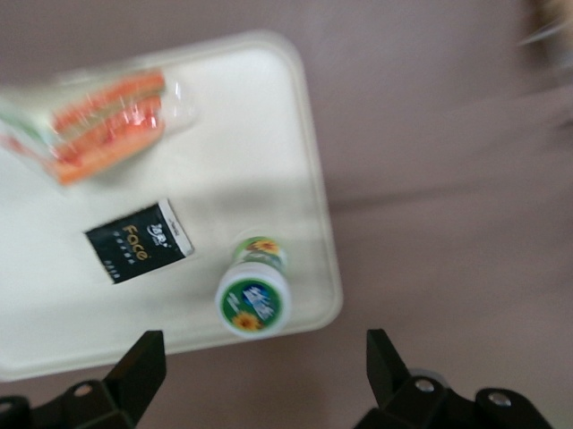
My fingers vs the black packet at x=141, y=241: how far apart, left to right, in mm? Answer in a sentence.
The arm's lateral step to align the jaws with the black packet at x=141, y=241 is 118 mm to the left.
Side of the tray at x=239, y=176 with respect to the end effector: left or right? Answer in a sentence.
To bring the tool in line with the tray at x=239, y=176, nudge it left.
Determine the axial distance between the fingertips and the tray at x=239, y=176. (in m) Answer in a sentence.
The remaining forward travel before the fingers are even with the tray at x=239, y=176 is 0.16 m.
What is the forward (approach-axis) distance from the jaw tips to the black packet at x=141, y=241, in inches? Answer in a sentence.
Along the gripper's pointing direction, the black packet at x=141, y=241 lies ahead of the fingertips by 6 in.
